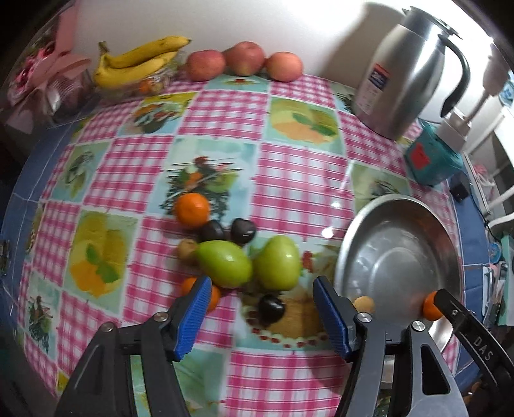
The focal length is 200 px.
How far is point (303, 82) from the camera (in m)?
0.313
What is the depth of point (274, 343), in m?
0.164
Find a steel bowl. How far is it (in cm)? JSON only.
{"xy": [397, 254], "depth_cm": 20.4}
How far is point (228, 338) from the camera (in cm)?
16.3
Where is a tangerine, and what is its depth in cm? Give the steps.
Location: (191, 206)
Edge pixels: (192, 192), (192, 227)
Size in the image = 227 - 192 = 35 px
Real size ≈ 3.3 cm
Distance from the camera = focal length · real size / size in the image = 200 · 3.3 / 35 = 18.9 cm
